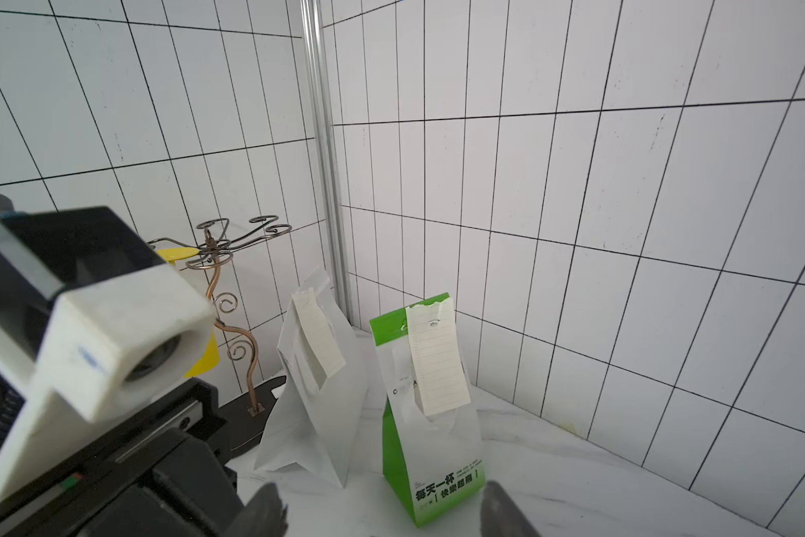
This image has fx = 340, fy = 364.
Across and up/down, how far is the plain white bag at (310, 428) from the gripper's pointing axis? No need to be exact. It's 4 in to the left and 11 in down.
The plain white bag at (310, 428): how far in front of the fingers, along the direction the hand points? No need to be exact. 12 in from the fingertips.
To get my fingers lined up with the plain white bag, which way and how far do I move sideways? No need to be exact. Maybe 4 in to the left.
